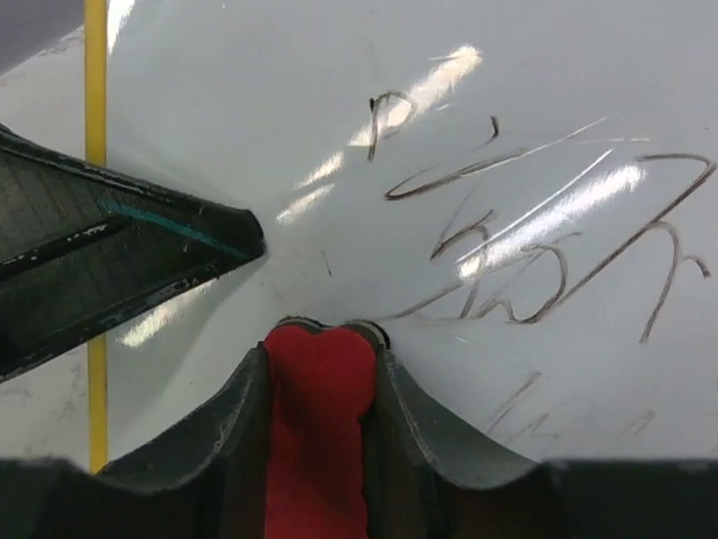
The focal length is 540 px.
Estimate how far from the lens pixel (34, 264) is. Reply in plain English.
From the lens, pixel (34, 264) is about 0.124 m away.
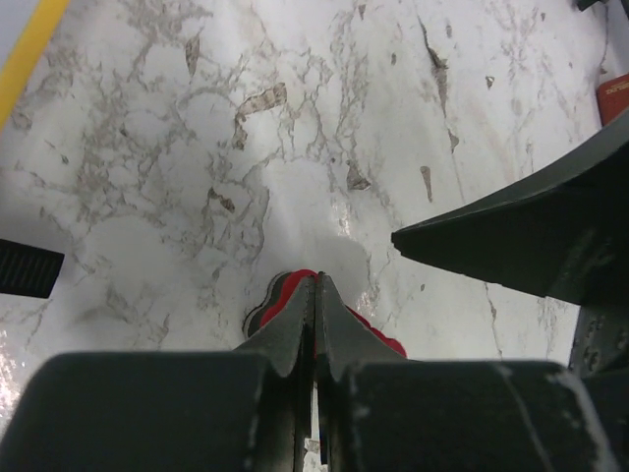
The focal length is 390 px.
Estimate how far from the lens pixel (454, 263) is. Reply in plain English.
From the lens, pixel (454, 263) is about 0.168 m away.
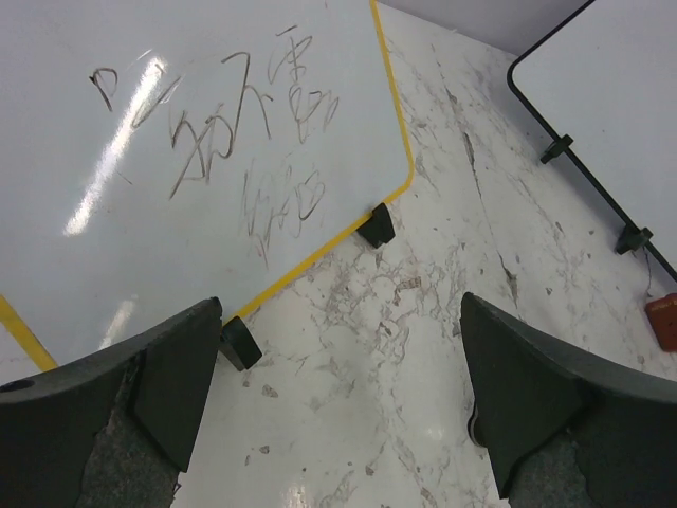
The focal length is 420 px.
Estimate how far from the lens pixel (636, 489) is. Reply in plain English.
From the lens, pixel (636, 489) is about 0.064 m away.
